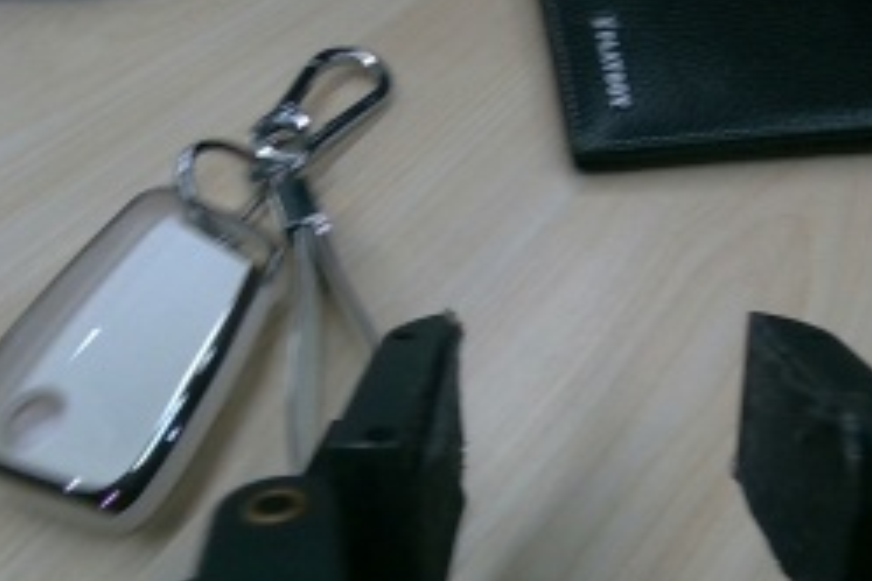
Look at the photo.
closer one? the black leather wallet seen at column 737, row 47 / the white key fob seen at column 85, row 404
A) the black leather wallet
B) the white key fob
B
I'm curious how long the white key fob seen at column 85, row 404 is.
A) 1.1 inches
B) 2.5 inches
B
